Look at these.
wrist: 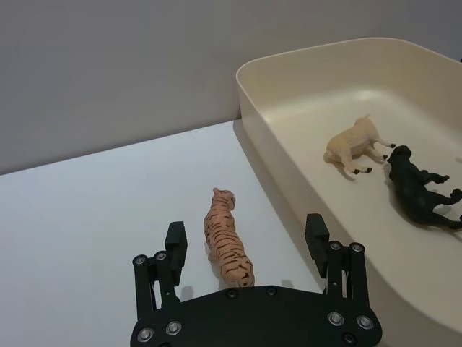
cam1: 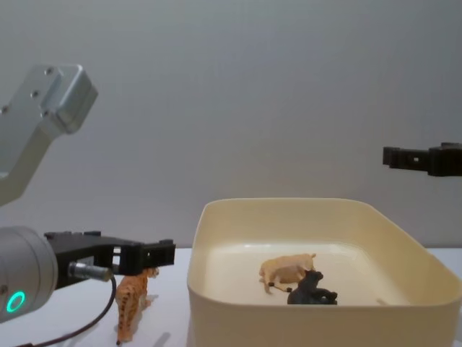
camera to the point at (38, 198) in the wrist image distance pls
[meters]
About 0.294 metres from the camera.

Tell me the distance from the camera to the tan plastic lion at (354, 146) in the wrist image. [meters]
The camera is 0.325 metres from the tan plastic lion at (354, 146) in the wrist image.

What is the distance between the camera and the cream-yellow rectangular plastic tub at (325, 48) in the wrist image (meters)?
It's roughly 0.360 metres from the lens.

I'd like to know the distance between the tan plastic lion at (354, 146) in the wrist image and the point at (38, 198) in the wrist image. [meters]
My estimate is 0.349 metres.

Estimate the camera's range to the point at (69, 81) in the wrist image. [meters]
The point at (69, 81) in the wrist image sits about 0.295 metres away.

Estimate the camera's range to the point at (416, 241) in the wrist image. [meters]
It's roughly 0.259 metres from the lens.

